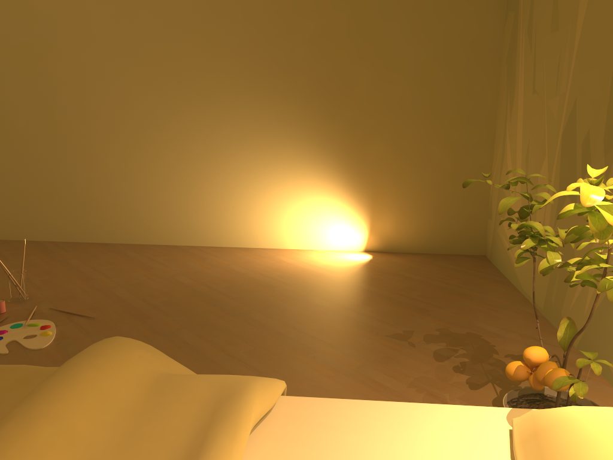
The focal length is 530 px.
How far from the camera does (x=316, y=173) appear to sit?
3879 millimetres

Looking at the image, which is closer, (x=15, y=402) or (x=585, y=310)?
(x=15, y=402)

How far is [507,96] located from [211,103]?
2.04m

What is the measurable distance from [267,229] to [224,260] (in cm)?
48

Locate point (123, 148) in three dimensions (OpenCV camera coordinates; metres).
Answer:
(-1.36, -0.61, 3.95)

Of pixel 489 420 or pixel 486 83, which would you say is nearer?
pixel 489 420

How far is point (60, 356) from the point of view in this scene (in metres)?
2.19

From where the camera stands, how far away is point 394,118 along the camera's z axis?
12.3 feet

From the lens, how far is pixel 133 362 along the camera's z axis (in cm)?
116

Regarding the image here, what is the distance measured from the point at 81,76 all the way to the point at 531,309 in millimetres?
3388

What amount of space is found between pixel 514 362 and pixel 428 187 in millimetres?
2506

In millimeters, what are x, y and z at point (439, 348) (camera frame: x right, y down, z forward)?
(581, 518, 2314)

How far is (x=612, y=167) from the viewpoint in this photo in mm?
2061

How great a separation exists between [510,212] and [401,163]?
2206 millimetres

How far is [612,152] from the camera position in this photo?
2.06 metres

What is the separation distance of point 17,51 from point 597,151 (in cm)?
384

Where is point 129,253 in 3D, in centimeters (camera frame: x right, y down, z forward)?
(-128, 17, 384)

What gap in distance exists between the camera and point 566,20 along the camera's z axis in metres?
2.54

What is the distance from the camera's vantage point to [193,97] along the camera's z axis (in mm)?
3834

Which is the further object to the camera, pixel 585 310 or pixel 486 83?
pixel 486 83

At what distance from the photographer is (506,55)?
11.5 feet

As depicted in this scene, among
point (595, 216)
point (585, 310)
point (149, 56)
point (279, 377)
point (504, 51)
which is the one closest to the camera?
point (595, 216)

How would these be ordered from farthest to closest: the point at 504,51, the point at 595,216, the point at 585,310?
the point at 504,51 > the point at 585,310 > the point at 595,216
